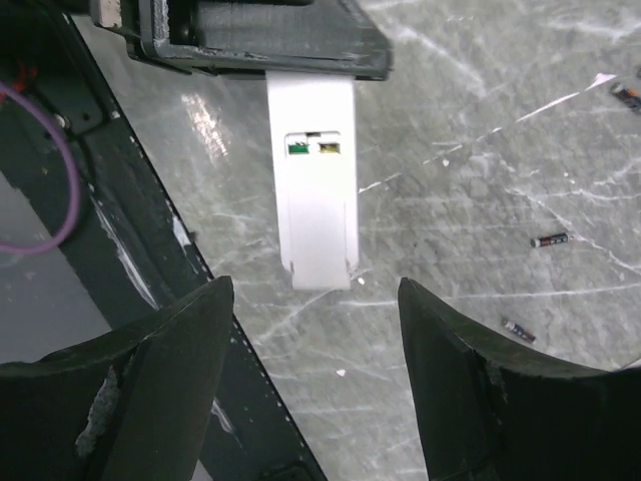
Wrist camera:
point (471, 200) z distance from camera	38.9 centimeters.
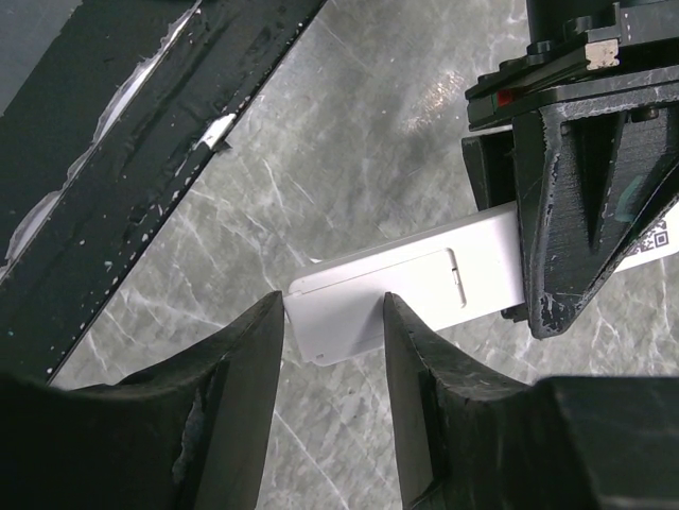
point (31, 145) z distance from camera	27.6 centimeters.
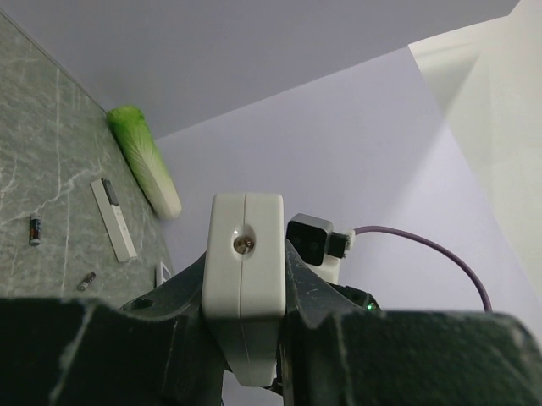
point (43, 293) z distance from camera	37.6 centimeters.
